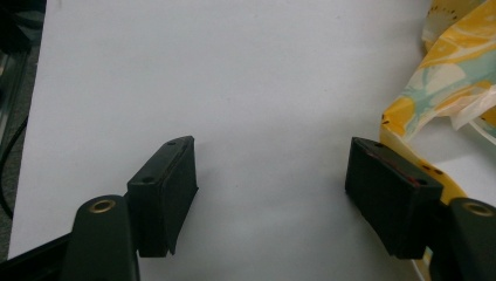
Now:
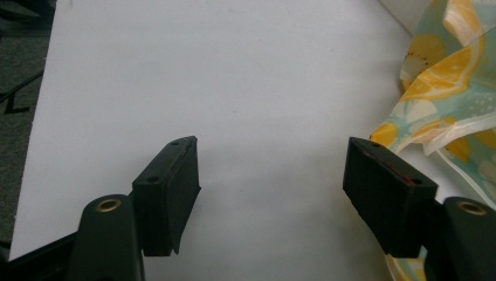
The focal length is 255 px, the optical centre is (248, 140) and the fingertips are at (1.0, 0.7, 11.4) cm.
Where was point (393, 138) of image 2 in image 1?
[411, 115]
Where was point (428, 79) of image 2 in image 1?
[453, 37]
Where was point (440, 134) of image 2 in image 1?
[472, 102]
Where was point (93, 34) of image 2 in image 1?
[82, 32]
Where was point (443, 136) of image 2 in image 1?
[477, 104]
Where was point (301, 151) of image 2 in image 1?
[303, 137]
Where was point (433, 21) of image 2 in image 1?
out of view
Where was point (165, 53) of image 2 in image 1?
[156, 43]
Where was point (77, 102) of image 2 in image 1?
[68, 105]
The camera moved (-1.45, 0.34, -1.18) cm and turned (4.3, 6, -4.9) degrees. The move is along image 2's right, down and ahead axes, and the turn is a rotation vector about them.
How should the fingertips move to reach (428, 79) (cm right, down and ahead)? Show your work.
Match in image 1: (453, 37)
Lens distortion: small
With the camera's turn undone = (453, 37) rotated by (-4.3, -6, 4.9) degrees = (415, 80)
Parallax in x = 415 − 428 = -13 px
Pixels from centre = 415 − 248 = 167 px
Depth = (focal length × move right − pixels from centre × move ahead) ÷ parallax = (255 × (-1.45) − 167 × (-1.18)) ÷ (-13) = (-369.75 − (-197.06)) ÷ (-13) = -172.69 ÷ (-13) = 13.3 cm
Right of the camera ≈ 9.5 cm
Down from the camera ≈ -3.3 cm
From the fingertips = (right, down, depth) − fingertips = (9.5, -3.3, 13.3) − (1.0, 0.7, 11.4) = (8.5, -4.0, 1.9) cm
Is that point where the fingertips would close? no
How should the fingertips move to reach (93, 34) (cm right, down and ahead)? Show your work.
Match in image 1: (82, 32)
Lens distortion: small
With the camera's turn undone = (82, 32) rotated by (-4.3, -6, 4.9) degrees = (57, 31)
Parallax in x = 57 − 93 = -36 px
Pixels from centre = 57 − 248 = -191 px
Depth = (focal length × move right − pixels from centre × move ahead) ÷ parallax = (255 × (-1.45) − (-191) × (-1.18)) ÷ (-36) = (-369.75 − 225.38) ÷ (-36) = -595.13 ÷ (-36) = 16.5 cm
Right of the camera ≈ -10.2 cm
Down from the camera ≈ -7.0 cm
From the fingertips = (right, down, depth) − fingertips = (-10.2, -7.0, 16.5) − (1.0, 0.7, 11.4) = (-11.2, -7.7, 5.1) cm
Is that point where the fingertips would close? no
